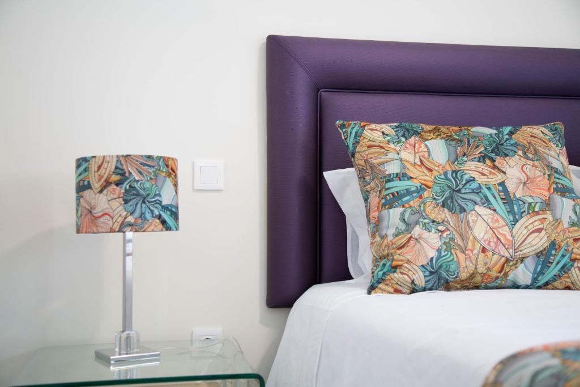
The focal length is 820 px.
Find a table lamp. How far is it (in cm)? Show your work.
Position in the image: (126, 213)
Edges: (126, 360), (128, 154)
Apparent span = sqrt((128 - 126)^2 + (360 - 154)^2) = 206 px
True span: about 47.4 cm
Distance = focal length * true span / apparent span = 820 * 47.4 / 206 = 188.7 cm
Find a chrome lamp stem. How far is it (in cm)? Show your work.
Position in the image: (127, 333)
Edges: (126, 361), (129, 231)
Apparent span = sqrt((129 - 126)^2 + (361 - 231)^2) = 130 px
True span: about 30.5 cm
Distance = focal length * true span / apparent span = 820 * 30.5 / 130 = 192.4 cm
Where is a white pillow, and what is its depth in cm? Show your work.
Position in the image: (353, 218)
Edges: (341, 170), (363, 273)
Apparent span = sqrt((363 - 341)^2 + (273 - 170)^2) = 105 px
True span: about 28.2 cm
Distance = focal length * true span / apparent span = 820 * 28.2 / 105 = 220.2 cm
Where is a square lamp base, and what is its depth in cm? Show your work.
Position in the image: (127, 357)
Edges: (94, 356), (161, 354)
Apparent span = sqrt((161 - 94)^2 + (356 - 354)^2) = 67 px
True span: about 15.3 cm
Distance = focal length * true span / apparent span = 820 * 15.3 / 67 = 187.3 cm
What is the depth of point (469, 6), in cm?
249.7
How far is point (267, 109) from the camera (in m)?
2.302
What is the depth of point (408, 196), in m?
1.931
